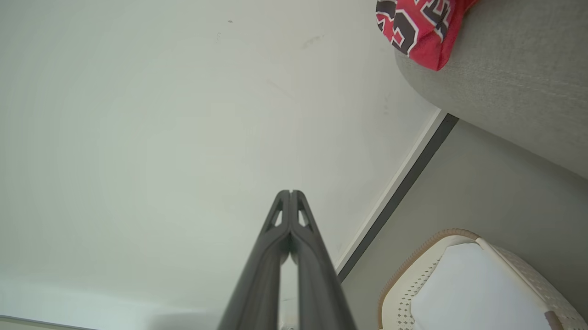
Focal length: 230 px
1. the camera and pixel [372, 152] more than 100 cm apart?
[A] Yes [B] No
[B]
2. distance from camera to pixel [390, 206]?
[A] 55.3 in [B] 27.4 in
[B]
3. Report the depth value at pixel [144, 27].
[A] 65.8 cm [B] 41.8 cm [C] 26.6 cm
[B]
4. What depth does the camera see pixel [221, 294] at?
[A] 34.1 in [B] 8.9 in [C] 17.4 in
[A]
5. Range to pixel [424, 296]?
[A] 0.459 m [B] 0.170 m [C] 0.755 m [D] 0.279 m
[A]
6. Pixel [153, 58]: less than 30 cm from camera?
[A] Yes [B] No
[B]
